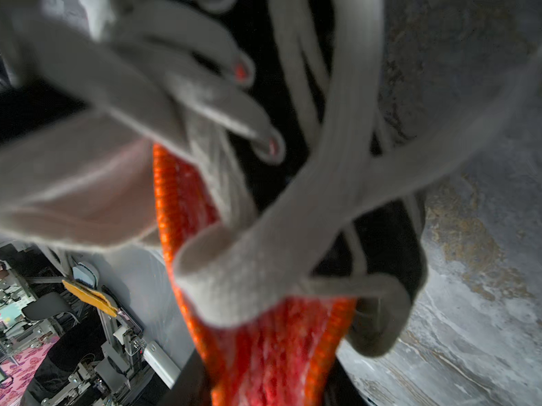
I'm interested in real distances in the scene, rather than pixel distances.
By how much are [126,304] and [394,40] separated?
2.314 ft

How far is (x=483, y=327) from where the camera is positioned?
0.525 ft

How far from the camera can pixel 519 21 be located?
0.099 m

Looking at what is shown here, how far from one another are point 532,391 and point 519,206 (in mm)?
129

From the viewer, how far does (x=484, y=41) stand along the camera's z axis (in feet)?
0.347

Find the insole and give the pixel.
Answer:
(265, 353)

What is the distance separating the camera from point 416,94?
125 mm

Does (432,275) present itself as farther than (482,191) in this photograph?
Yes

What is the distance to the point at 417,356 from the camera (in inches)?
7.73

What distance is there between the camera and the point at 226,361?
0.069 metres

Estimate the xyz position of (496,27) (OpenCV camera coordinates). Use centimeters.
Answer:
(9.9, -7.2, 10.3)

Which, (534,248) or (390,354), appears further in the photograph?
(390,354)

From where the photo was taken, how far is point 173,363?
557mm

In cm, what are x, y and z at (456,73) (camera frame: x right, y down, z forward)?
(9.1, -5.9, 11.4)

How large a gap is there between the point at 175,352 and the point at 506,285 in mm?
589

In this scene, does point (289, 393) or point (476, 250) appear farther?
point (476, 250)

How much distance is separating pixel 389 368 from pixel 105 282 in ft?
2.152

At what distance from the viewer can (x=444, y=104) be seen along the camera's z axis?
122 millimetres
